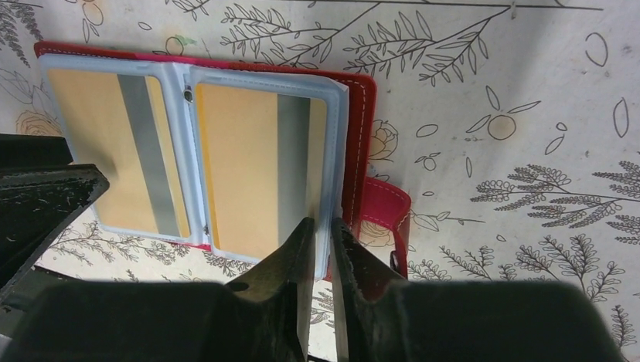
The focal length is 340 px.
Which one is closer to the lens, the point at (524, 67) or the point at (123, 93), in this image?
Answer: point at (524, 67)
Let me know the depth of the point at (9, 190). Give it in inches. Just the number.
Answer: 5.2
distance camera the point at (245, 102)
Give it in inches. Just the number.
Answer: 5.1
